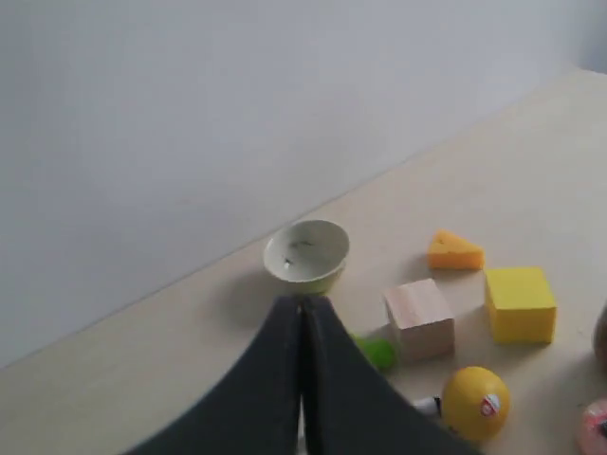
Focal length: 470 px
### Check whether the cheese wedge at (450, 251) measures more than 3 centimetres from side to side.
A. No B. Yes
B.

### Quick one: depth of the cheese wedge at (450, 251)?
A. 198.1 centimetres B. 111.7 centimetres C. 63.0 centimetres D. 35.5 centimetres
C.

